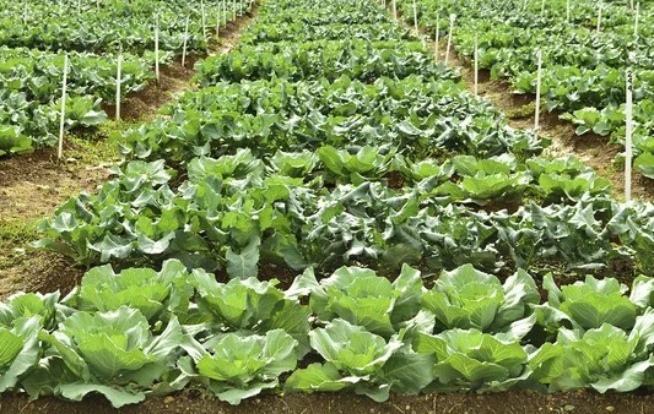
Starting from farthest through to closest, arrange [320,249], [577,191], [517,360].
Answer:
[577,191], [320,249], [517,360]

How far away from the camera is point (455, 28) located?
19018 mm

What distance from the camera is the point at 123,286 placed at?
432cm

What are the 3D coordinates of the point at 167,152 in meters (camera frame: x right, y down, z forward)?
(-1.64, -0.56, 8.13)

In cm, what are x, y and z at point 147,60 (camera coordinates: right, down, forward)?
(-311, -254, 1374)

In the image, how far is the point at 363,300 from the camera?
398 centimetres

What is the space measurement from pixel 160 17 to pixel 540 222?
17008 millimetres

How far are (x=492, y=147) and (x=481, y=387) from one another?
459 centimetres

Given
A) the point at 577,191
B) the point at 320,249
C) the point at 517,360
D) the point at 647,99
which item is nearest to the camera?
the point at 517,360

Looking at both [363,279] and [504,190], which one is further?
[504,190]

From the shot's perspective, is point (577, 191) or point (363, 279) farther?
point (577, 191)

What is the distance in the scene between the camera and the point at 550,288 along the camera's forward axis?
14.1 ft

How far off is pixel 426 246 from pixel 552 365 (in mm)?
1617

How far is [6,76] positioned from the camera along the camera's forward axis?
1144 centimetres

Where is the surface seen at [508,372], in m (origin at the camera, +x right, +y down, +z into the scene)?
(0.85, 0.77, 3.70)

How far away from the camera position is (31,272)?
5630 mm

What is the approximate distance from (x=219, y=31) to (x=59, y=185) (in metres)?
14.0

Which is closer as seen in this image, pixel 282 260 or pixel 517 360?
pixel 517 360

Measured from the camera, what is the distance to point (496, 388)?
3.69m

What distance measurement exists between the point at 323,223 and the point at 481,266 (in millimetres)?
1097

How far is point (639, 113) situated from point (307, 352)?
6.31 metres

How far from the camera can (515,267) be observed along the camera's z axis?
5.28 m

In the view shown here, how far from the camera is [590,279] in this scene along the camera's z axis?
4287mm
